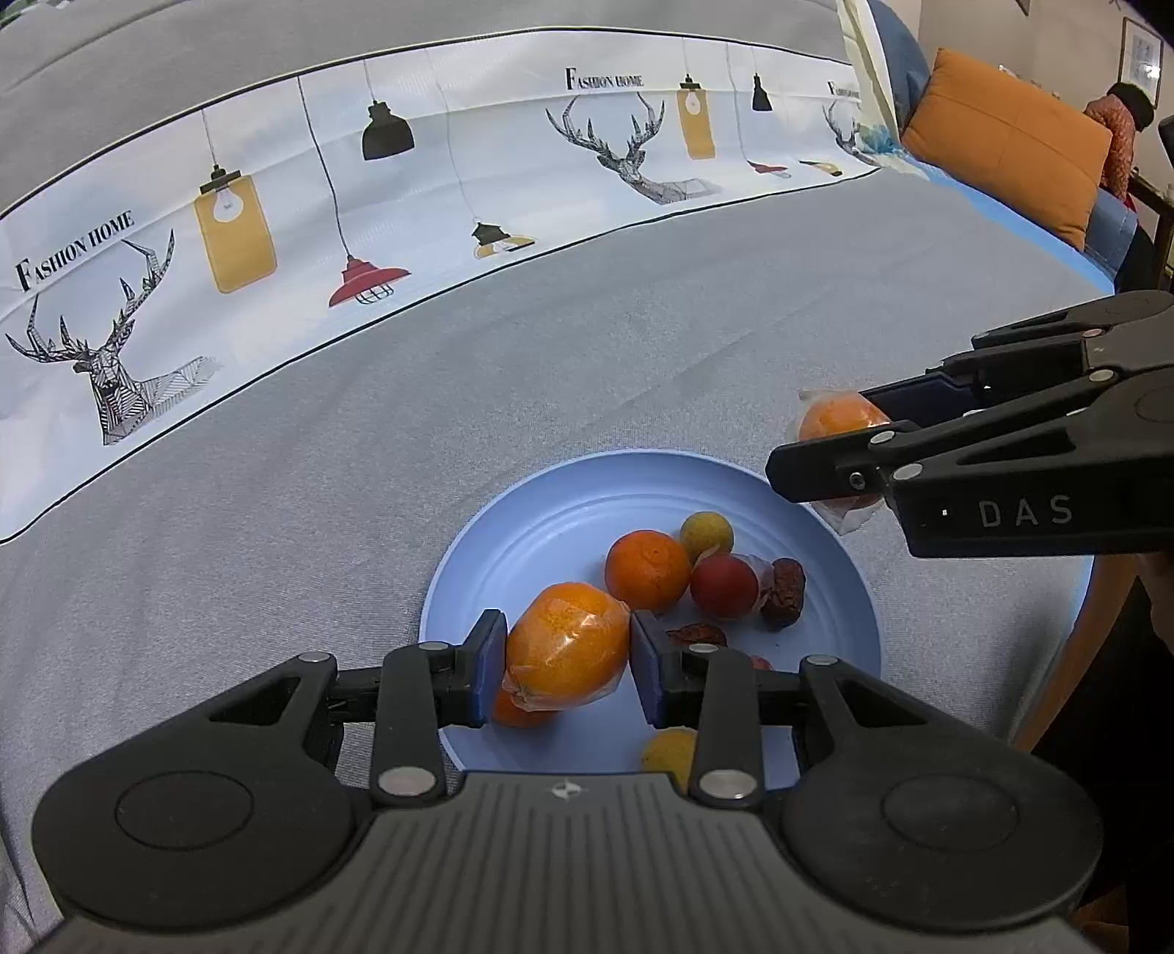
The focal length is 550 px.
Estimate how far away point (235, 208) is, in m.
0.378
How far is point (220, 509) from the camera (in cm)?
28.4
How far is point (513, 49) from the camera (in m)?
0.455
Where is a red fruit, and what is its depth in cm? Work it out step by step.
Position in the image: (723, 584)
Edge pixels: (712, 616), (736, 557)
Size in pixels = sqrt((736 - 712)^2 + (616 - 557)^2) = 64 px
True size ≈ 2.8 cm
Distance from the camera = focal length * true size / size in pixels = 550 * 2.8 / 64 = 24.1 cm
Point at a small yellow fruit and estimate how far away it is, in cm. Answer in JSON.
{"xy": [670, 750], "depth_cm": 18.2}
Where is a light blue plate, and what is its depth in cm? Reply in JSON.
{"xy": [552, 528], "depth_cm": 26.9}
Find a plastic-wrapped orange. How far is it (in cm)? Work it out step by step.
Position in the image: (569, 643)
Edge pixels: (561, 709), (573, 583)
Size in pixels = sqrt((573 - 561)^2 + (709 - 583)^2) = 127 px
True size ≈ 3.5 cm
Distance from the camera = focal length * true size / size in pixels = 550 * 3.5 / 127 = 15.2 cm
